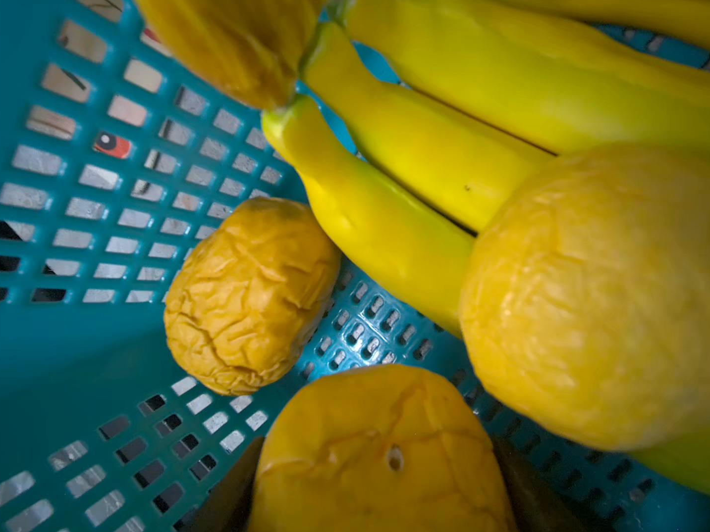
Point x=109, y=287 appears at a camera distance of 128 mm.
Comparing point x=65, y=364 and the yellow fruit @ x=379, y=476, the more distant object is point x=65, y=364.
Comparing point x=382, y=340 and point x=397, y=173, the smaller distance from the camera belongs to point x=397, y=173.
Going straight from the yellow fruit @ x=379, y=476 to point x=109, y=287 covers 118 mm.
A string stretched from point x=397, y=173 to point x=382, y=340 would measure 79 mm.
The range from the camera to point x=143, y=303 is 142 mm.
